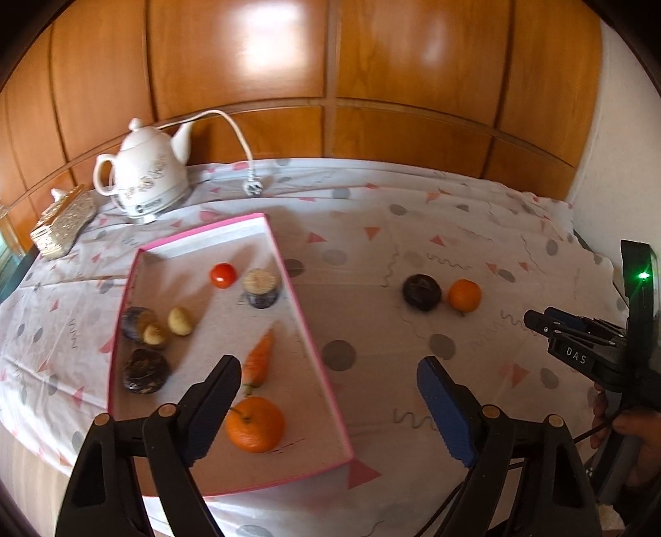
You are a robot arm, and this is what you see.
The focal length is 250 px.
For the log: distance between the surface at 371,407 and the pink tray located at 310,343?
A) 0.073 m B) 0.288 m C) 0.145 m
A) 0.073 m
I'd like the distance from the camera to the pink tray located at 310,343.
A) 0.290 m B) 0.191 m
B) 0.191 m
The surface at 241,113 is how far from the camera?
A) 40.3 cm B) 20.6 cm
A) 40.3 cm
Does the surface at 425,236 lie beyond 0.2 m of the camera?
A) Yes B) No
A) Yes
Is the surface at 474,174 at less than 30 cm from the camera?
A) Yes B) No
B) No
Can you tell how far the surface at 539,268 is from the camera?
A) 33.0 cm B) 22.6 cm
A) 33.0 cm
